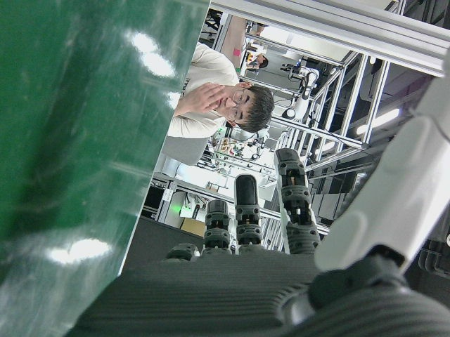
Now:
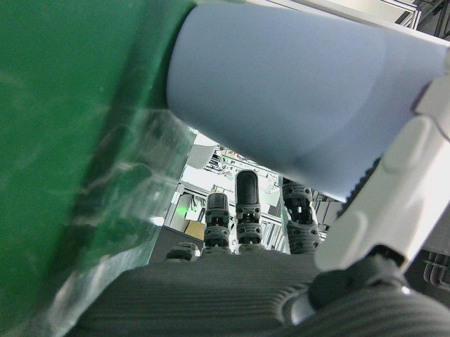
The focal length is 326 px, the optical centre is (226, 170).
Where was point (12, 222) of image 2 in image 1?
out of view
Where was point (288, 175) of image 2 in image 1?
moved
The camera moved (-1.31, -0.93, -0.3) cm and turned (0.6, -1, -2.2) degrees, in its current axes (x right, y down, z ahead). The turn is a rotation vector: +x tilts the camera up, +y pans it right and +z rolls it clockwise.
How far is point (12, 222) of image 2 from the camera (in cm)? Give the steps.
Same point in image 1: out of view, so can't triangulate
Depth by eye ≈ 9.2 cm
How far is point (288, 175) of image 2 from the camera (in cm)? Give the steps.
Same point in image 1: it moved, so can't triangulate
Depth by eye ≈ 17.3 cm
